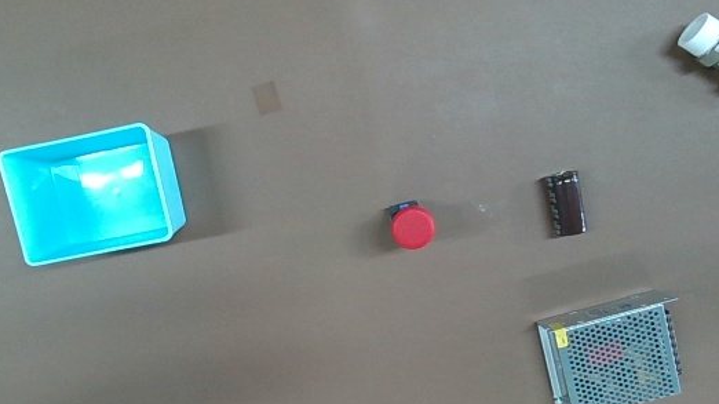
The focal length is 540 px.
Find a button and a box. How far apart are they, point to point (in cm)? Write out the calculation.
Button: pixel (412, 226), depth ~ 48.1 cm
Box: pixel (91, 192), depth ~ 55.6 cm
Gap in the image plane ~ 32.6 cm
Depth gap = 55.6 - 48.1 = 7.5 cm
Straight-line distance = sqrt(gap in the image plane**2 + depth gap**2) = sqrt(32.6**2 + 7.5**2) = 33.5 cm
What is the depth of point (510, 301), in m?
0.561
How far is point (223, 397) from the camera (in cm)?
58.7
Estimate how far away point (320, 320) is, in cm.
57.0
